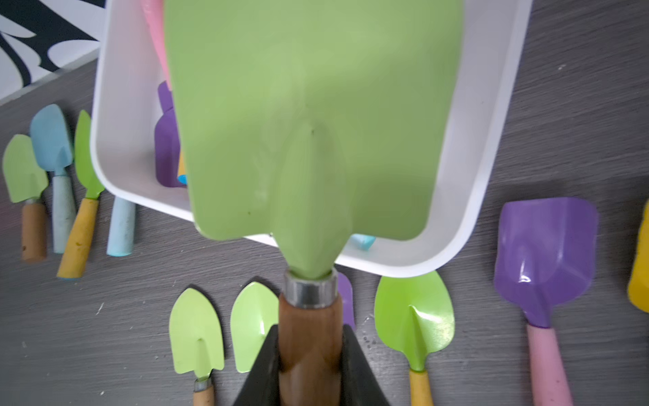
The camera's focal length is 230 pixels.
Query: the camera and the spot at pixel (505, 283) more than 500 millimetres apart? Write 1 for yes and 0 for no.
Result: 0
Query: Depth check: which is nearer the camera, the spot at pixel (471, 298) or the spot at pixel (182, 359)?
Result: the spot at pixel (471, 298)
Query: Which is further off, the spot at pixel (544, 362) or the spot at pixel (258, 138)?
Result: the spot at pixel (544, 362)
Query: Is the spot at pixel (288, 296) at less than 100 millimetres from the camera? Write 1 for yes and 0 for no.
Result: 1
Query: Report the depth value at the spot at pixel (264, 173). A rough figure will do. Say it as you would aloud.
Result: sixty-six millimetres
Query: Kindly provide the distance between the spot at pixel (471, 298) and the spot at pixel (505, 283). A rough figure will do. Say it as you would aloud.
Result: thirty-one millimetres
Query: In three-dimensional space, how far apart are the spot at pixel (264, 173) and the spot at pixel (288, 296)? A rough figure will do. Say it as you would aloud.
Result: thirty-seven millimetres
